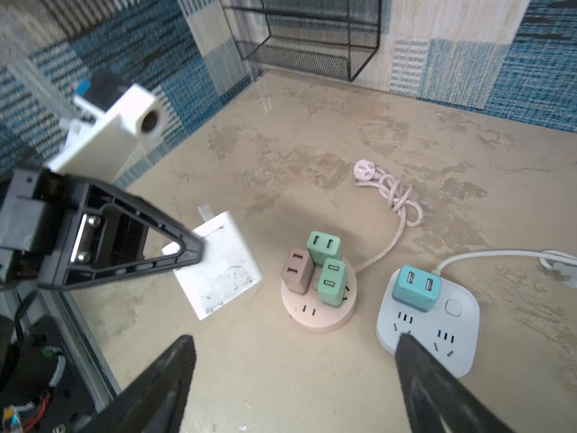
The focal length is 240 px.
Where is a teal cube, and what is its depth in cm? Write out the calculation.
Pixel: (416, 287)
Edges: (411, 307), (424, 271)
Apparent size = √((424 − 411)² + (307 − 271)²) = 38 px
Real size ≈ 4.2 cm
Depth = focal length × real size / apparent size = 240 × 4.2 / 38 = 26.5 cm
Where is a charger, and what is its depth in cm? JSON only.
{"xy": [220, 270], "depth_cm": 17.4}
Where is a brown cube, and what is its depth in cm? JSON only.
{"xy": [296, 270], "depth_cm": 28.8}
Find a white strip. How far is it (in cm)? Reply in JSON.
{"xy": [456, 337], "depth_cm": 25.9}
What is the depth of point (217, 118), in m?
0.654
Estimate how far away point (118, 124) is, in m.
0.184
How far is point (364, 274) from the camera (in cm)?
34.6
